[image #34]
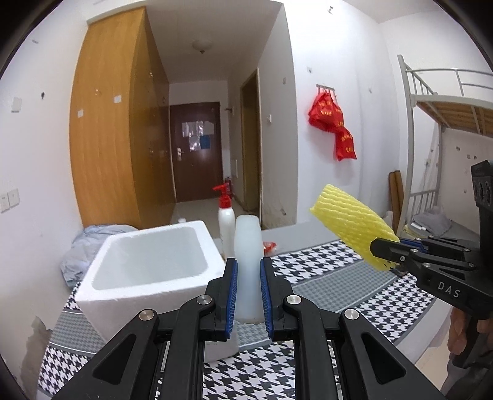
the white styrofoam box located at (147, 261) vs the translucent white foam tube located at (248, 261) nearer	translucent white foam tube
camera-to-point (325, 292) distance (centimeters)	34.5
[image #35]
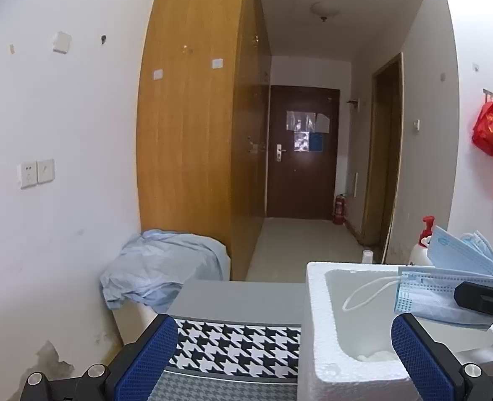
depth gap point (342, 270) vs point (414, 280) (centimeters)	9.7
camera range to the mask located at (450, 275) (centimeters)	14.0
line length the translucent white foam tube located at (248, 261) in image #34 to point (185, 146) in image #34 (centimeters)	381.9
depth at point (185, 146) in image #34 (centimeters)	346.7
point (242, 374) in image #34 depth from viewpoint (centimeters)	19.5
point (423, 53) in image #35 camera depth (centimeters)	133.2
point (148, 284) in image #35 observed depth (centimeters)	102.7
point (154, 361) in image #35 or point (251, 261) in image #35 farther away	point (251, 261) in image #35
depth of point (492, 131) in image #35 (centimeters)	89.0
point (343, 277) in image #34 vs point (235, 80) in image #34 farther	point (235, 80) in image #34
